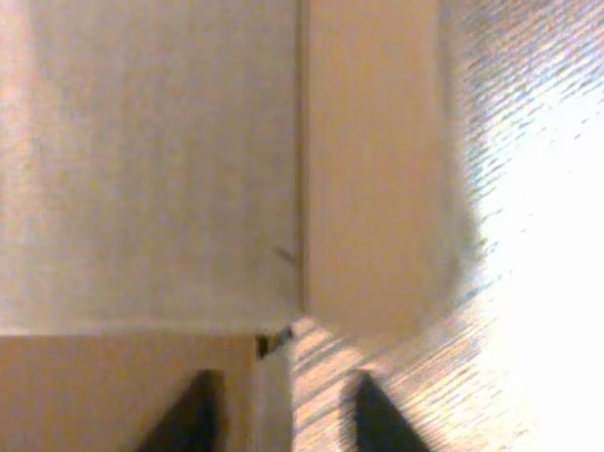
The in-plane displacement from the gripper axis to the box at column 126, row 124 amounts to 4.9 centimeters to the left and 3.0 centimeters up.
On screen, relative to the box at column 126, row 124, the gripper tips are lower.
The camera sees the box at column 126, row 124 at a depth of 15.2 centimeters.
